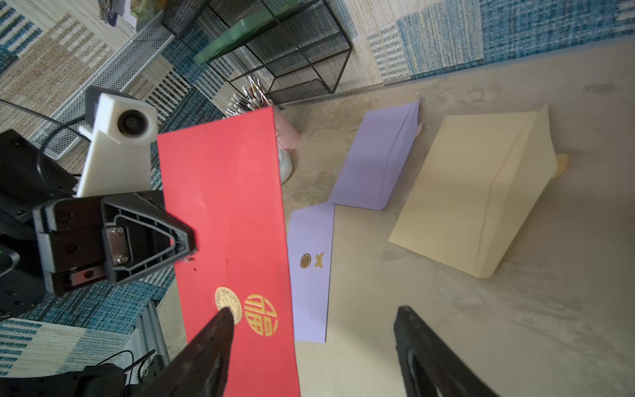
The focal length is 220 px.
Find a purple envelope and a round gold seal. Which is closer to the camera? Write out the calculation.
Purple envelope: at (309, 236), depth ≈ 42.1 cm
Round gold seal: at (228, 299), depth ≈ 16.0 cm
Comparison: 16.0 < 42.1
Closer: round gold seal
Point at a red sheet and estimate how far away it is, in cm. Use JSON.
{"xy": [219, 157], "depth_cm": 15.4}
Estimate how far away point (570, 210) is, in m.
0.225
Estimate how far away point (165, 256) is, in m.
0.170
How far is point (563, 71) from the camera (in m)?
0.298
